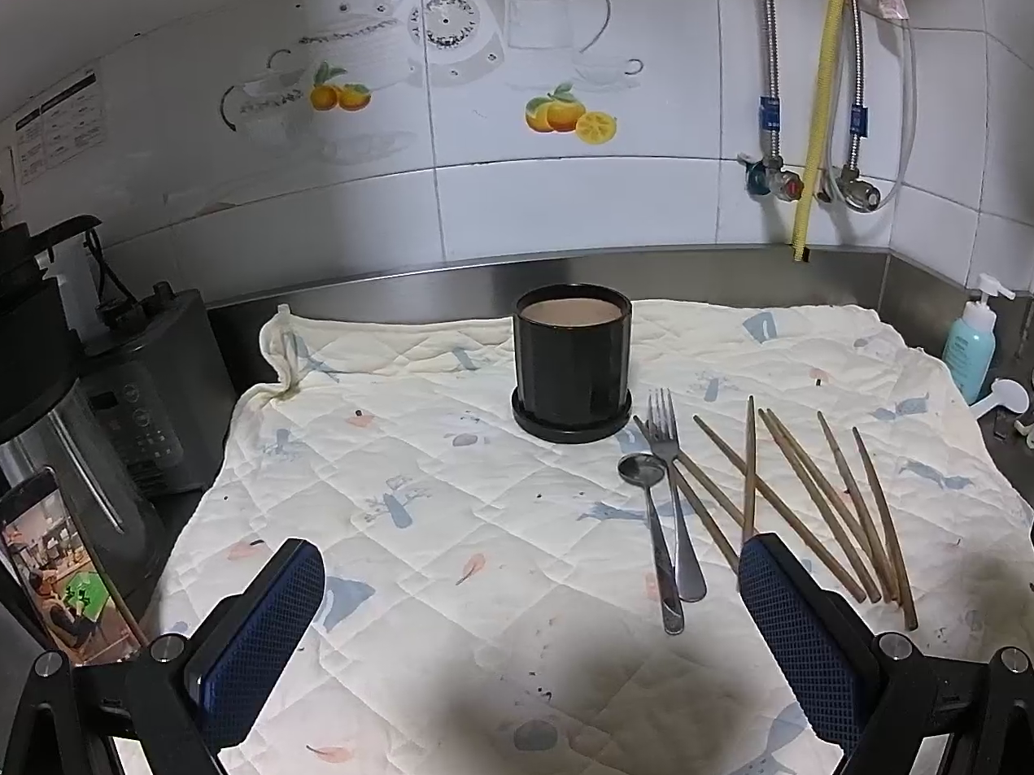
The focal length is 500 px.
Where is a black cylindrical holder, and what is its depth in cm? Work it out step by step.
Pixel: (570, 395)
Opposite edges: (516, 363), (627, 363)
Size in pixels = 627 − 516 = 111 px
Real size ≈ 9.6 cm
Distance = focal length × real size ÷ size in pixels = 500 × 9.6 ÷ 111 = 43.2 cm
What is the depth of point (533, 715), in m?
0.24
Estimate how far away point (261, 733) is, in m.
0.21
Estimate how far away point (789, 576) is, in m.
0.09
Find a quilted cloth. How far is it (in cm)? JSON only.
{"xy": [485, 707], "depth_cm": 24.1}
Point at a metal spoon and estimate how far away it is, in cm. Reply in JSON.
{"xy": [639, 468], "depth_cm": 40.7}
